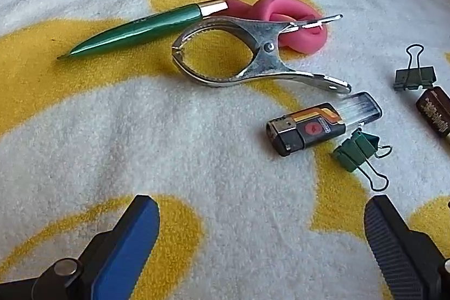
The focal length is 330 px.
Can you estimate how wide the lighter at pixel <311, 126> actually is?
Somewhere near 21 mm.
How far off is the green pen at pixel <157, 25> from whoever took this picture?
207 mm from the camera.
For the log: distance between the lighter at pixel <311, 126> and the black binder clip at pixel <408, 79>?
Straight line: 107 mm.
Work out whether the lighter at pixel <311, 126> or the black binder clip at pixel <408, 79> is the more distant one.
I think the black binder clip.
